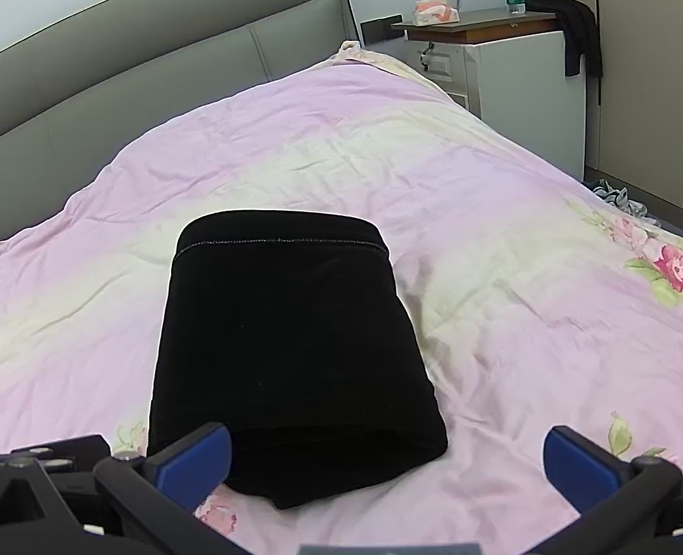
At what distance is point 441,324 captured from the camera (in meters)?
0.46

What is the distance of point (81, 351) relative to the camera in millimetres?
563

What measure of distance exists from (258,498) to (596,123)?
181.3 centimetres

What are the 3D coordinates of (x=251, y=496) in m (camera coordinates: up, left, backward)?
(-0.166, 0.073, -0.341)

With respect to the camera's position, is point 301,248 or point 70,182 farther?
point 70,182

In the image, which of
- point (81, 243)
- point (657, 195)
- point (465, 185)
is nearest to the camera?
point (465, 185)

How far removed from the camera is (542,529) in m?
0.27

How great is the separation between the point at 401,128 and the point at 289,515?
2.106 ft

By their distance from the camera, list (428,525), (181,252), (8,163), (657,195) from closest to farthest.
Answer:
(428,525)
(181,252)
(8,163)
(657,195)

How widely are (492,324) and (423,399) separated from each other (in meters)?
0.13

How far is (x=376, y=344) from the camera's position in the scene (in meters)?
0.38

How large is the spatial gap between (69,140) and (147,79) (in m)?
0.27

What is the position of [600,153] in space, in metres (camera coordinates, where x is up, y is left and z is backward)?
(0.510, -1.007, -1.668)

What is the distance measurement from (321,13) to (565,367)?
4.104ft

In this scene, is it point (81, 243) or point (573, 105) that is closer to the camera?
point (81, 243)

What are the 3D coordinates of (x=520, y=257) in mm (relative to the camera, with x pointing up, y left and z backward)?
(23, -190, -489)

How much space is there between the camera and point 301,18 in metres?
1.24

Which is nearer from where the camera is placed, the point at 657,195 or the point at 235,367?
the point at 235,367

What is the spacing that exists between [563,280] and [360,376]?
0.25 metres

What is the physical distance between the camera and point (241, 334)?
0.37m

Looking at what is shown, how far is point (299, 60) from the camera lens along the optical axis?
1.28 m

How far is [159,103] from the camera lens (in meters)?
1.19

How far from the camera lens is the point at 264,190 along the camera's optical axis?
72.2 cm
